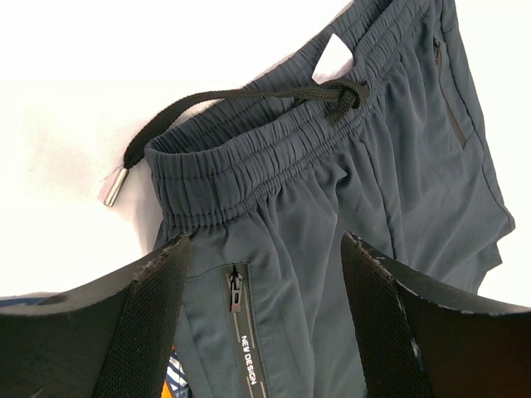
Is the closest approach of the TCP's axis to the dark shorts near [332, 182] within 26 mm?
nope
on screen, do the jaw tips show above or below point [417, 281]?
above
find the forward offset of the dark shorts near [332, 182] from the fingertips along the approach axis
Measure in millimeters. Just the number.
61
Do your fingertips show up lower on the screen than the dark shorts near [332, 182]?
yep
